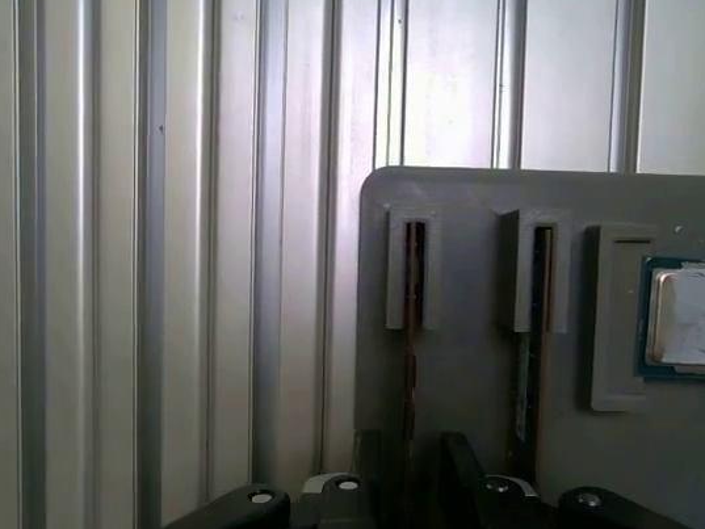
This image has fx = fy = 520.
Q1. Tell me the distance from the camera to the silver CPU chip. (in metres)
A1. 0.151

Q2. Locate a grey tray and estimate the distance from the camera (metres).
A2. 465,194, 0.165 meters

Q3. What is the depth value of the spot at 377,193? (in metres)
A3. 0.168

